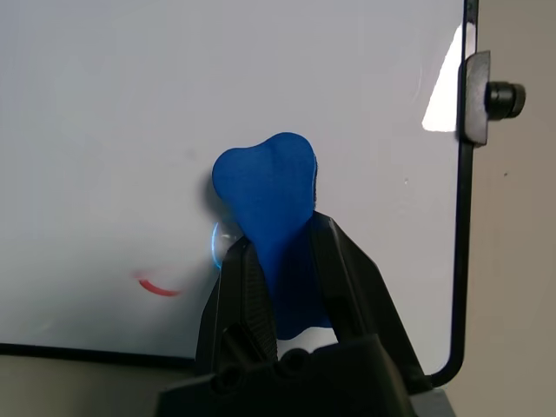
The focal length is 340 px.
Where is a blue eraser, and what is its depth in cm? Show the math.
Position in the image: (269, 214)
Edge pixels: (256, 145), (315, 326)
Span in the image = sqrt((315 - 256)^2 + (326 - 145)^2) = 190 px
Actual span: about 7.5 cm
Depth = focal length * actual span / span in the image = 340 * 7.5 / 190 = 13.4 cm
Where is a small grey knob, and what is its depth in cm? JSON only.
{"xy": [504, 97], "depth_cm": 15.9}
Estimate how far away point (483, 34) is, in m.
0.161
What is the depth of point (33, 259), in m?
0.162
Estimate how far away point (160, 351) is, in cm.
16.5
